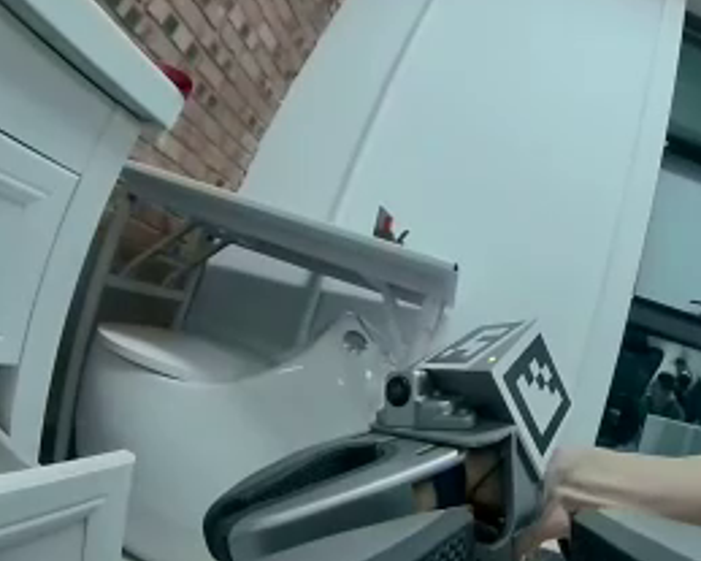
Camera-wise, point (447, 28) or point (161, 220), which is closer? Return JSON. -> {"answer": "point (161, 220)"}
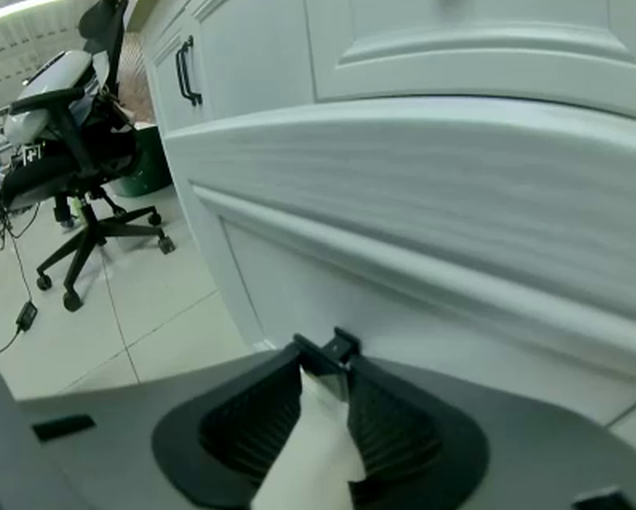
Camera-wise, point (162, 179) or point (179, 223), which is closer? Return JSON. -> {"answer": "point (179, 223)"}
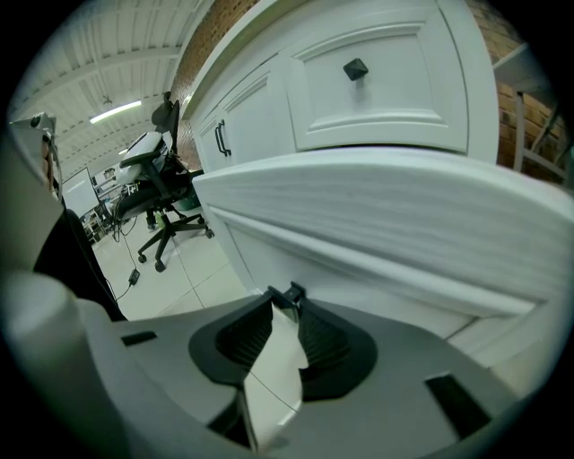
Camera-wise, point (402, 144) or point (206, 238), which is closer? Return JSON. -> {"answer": "point (402, 144)"}
